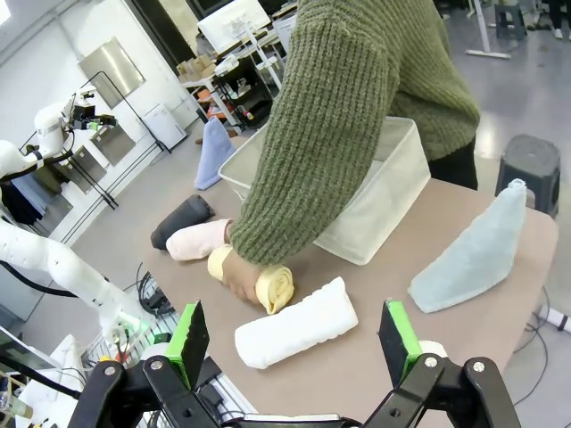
**Distance from the yellow roll at pixel (275, 287) to the white roll at pixel (295, 334), in cm? Leave out the unit.**
11.3

**I'm wondering how far the spot at (202, 263) is from the spot at (211, 202). (Unit: cm) Leave out the unit.**
25.0

**whats closer to the camera the spot at (202, 263) or the yellow roll at pixel (275, 287)**
yellow roll at pixel (275, 287)

**What depth does the camera see the white roll at pixel (295, 334) at, in cm? Leave out the unit.**
50.3

